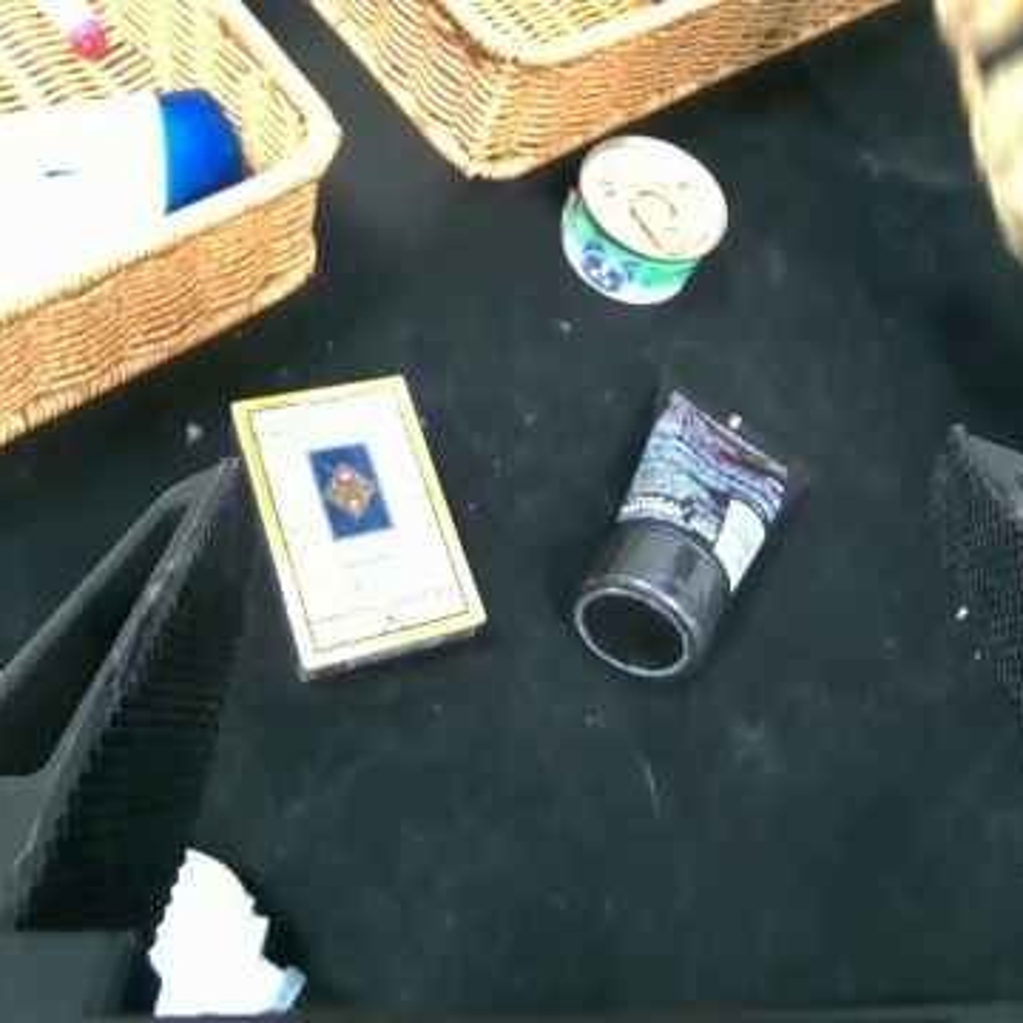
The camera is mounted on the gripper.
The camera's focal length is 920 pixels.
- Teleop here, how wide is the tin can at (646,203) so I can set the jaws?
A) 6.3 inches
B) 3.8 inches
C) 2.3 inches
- C)
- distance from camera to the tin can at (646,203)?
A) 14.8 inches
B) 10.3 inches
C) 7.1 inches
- A)
